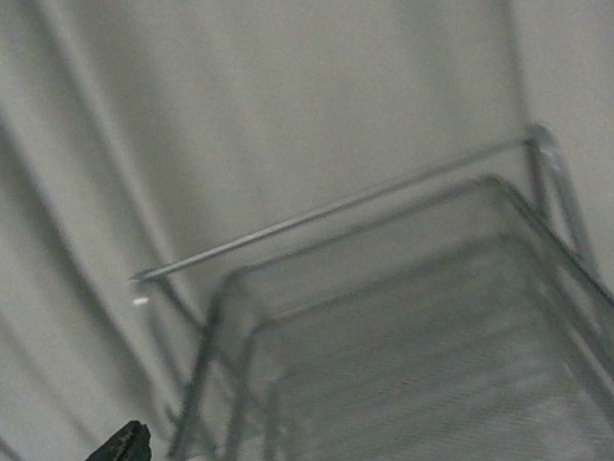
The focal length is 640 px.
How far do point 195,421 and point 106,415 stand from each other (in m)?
0.201

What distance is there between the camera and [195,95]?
1.680 ft

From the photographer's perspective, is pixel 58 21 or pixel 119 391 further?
pixel 119 391

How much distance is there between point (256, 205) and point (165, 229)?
8.2 centimetres

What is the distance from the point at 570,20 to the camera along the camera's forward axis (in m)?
0.495

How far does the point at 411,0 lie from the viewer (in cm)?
49.6

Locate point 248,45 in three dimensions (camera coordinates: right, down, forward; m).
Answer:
(-0.044, -0.140, 0.500)

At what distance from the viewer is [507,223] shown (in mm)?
585

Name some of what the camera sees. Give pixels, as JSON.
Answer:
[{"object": "rack", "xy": [461, 384]}]

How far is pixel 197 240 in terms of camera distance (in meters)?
0.569

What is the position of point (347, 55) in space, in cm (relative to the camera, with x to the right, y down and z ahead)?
(3.2, -13.7, 51.1)

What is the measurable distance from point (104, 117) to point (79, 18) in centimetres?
7.2

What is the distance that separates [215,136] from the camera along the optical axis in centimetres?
53.2

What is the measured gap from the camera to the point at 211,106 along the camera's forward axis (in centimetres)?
52.0

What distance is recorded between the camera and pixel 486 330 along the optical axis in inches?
23.15

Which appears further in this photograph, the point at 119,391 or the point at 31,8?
the point at 119,391

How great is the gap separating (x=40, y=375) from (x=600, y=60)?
0.557m
